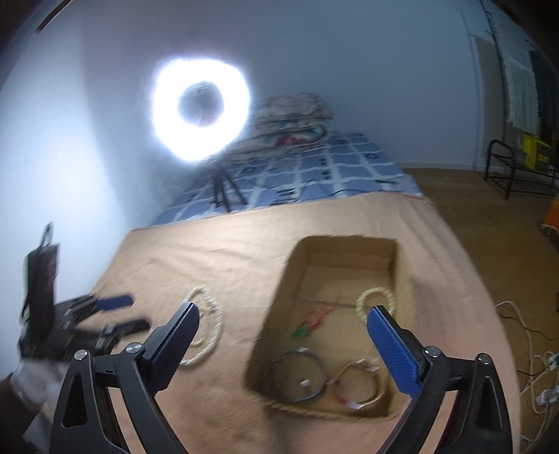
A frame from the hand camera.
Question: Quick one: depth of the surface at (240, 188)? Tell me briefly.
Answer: Depth: 81.7 cm.

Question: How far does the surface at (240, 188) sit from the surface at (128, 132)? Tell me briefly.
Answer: About 54.9 cm, straight-line.

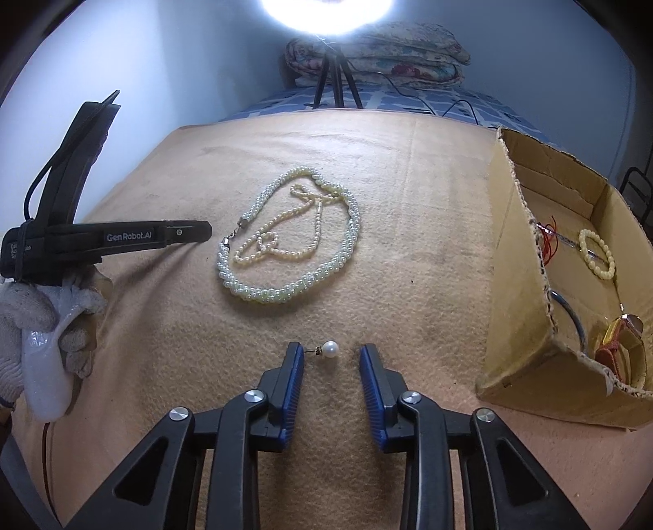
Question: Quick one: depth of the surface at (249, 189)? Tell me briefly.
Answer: Depth: 24.0 cm.

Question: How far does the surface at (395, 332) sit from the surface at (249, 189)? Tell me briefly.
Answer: About 20.4 cm, straight-line.

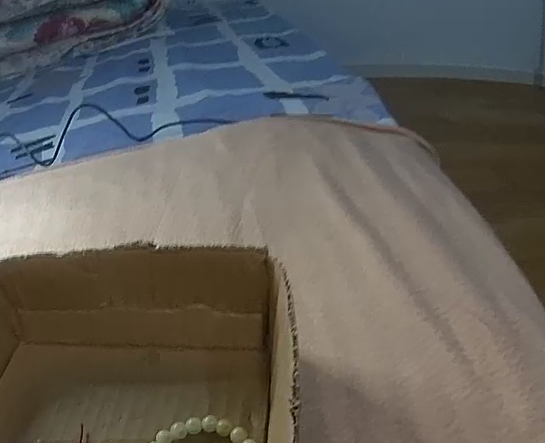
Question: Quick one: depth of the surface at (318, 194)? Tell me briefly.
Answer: Depth: 37.2 cm.

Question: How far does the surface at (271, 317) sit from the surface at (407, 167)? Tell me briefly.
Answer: About 24.9 cm, straight-line.

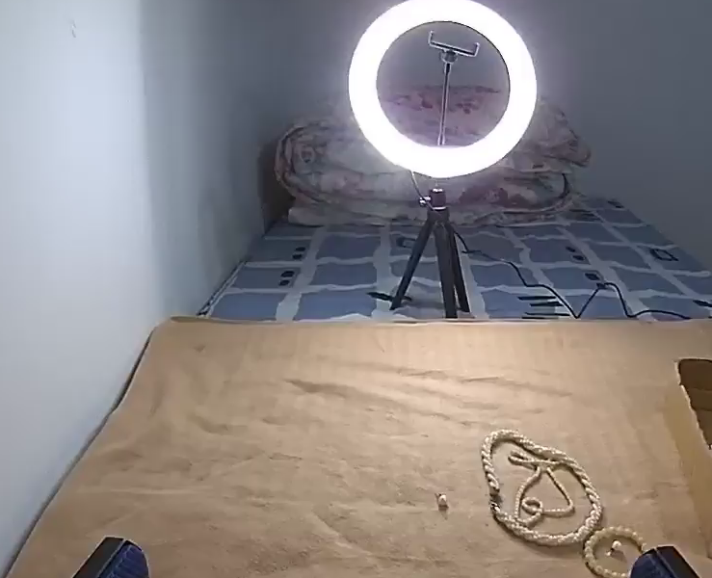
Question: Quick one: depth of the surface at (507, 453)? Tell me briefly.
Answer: Depth: 55.8 cm.

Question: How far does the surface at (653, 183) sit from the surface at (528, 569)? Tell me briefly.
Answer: About 177.1 cm, straight-line.

